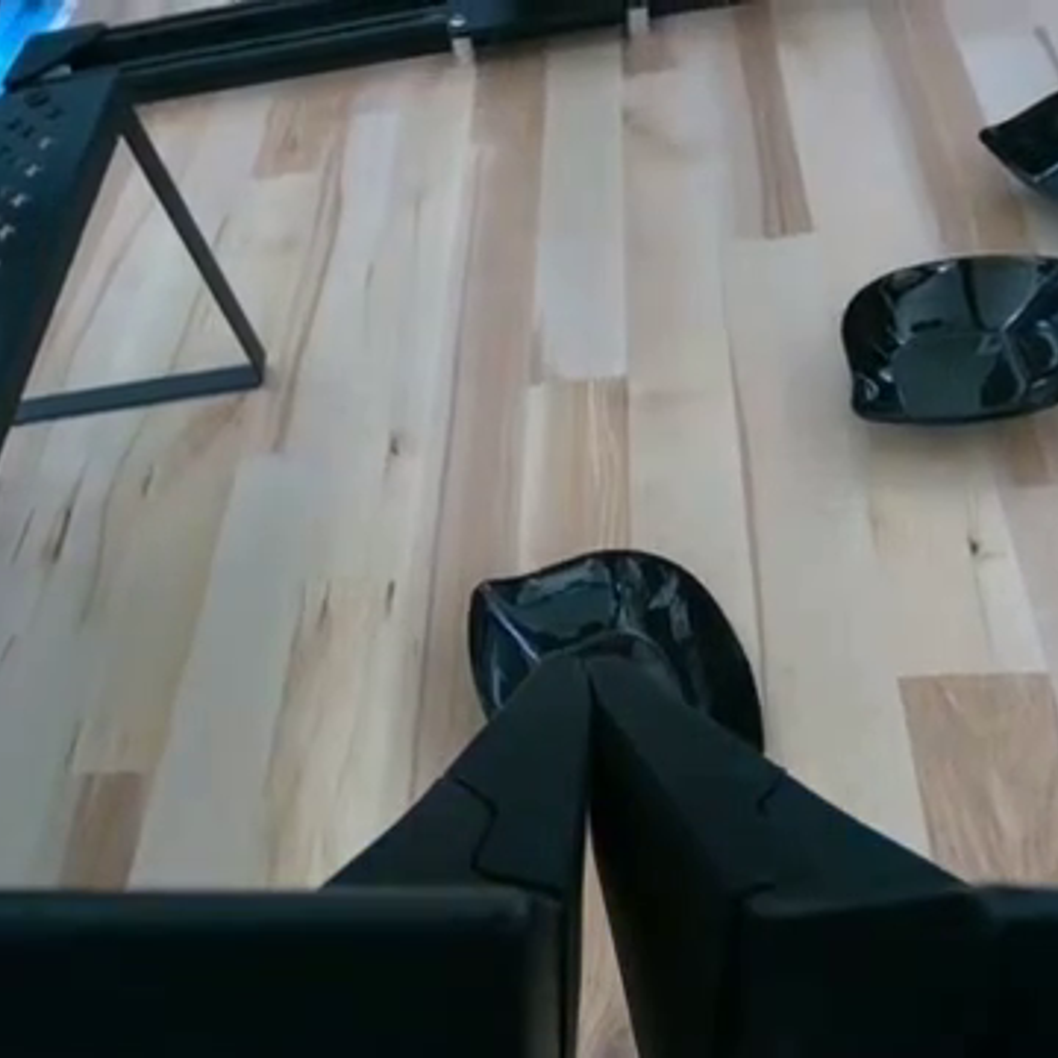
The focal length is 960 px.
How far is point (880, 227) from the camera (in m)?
0.437
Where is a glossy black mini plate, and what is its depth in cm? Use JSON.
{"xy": [615, 603], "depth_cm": 32.6}
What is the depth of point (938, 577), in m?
0.334
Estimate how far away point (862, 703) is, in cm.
31.4
